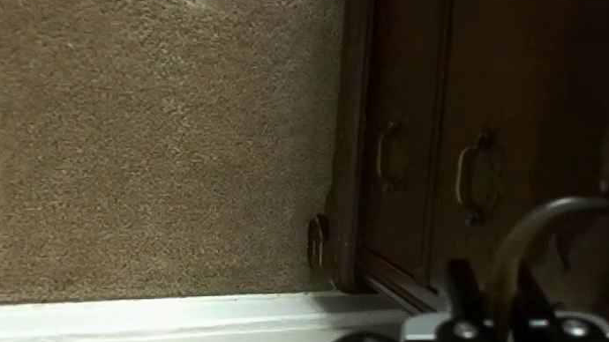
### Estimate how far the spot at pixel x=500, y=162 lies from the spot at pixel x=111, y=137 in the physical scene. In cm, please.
47 cm

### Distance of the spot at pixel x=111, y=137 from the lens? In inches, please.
30 in

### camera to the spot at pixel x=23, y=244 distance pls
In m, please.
0.76 m

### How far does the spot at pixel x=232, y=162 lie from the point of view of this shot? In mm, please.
811 mm

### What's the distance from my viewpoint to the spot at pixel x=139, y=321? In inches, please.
30 in

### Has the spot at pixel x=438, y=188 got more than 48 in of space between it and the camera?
Nope

